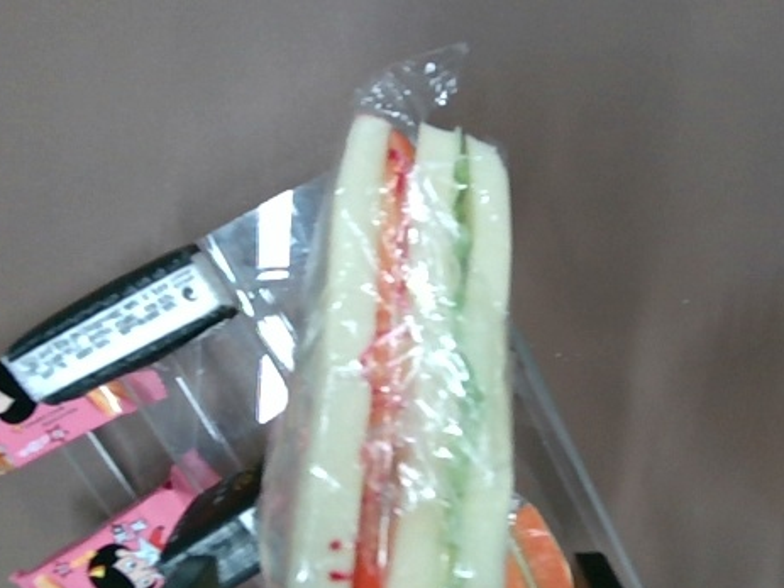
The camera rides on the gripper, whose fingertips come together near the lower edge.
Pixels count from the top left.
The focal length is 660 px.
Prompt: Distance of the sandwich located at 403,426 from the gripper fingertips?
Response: The gap is 35 mm.

